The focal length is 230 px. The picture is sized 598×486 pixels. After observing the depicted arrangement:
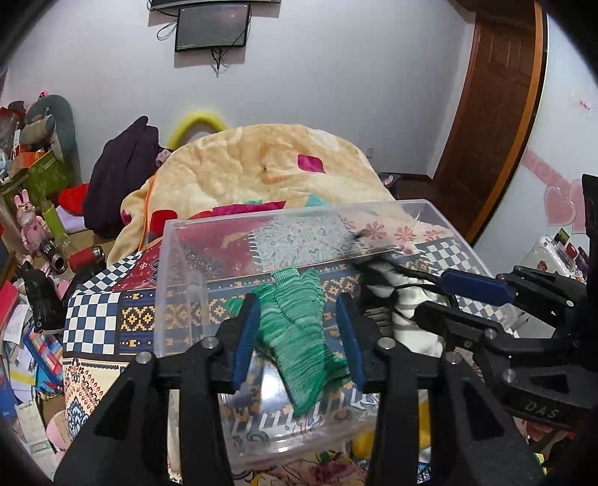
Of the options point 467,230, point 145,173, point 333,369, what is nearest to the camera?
point 333,369

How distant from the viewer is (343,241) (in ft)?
0.74

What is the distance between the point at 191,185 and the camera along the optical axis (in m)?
0.55

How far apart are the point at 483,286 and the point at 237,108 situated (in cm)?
147.0

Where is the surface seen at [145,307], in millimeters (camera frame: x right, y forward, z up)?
(-148, 178, -63)

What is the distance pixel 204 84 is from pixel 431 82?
178.9 centimetres

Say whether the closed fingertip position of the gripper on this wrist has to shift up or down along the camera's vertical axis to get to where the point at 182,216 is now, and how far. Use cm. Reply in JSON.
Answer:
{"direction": "up", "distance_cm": 9.2}

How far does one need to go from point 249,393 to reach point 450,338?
141 mm

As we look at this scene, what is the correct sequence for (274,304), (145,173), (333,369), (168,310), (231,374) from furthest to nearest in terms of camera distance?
(145,173)
(274,304)
(333,369)
(168,310)
(231,374)

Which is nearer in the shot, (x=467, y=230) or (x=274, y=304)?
(x=274, y=304)

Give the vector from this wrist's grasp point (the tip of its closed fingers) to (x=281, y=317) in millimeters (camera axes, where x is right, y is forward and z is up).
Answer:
(-13, 26, -19)

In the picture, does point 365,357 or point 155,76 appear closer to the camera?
point 365,357

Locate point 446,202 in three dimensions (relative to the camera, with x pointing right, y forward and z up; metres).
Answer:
(1.485, 1.959, 0.394)

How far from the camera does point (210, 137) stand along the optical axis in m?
0.65

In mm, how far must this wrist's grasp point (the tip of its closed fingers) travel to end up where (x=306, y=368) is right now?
47

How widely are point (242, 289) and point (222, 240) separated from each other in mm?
54

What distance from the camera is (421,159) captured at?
6.504 feet

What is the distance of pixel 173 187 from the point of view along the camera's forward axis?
1.735ft

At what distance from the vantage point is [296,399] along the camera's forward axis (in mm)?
120

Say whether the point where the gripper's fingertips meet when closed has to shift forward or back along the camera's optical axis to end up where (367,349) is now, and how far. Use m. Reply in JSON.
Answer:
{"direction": "back", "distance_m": 0.056}

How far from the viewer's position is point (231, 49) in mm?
924

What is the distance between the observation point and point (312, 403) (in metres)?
0.12

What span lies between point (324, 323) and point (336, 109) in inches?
62.40

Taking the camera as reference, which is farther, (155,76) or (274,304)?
(155,76)

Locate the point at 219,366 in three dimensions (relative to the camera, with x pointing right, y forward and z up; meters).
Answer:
(-0.028, 0.069, -0.044)

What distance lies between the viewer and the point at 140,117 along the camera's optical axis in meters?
0.64

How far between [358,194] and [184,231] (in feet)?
1.74
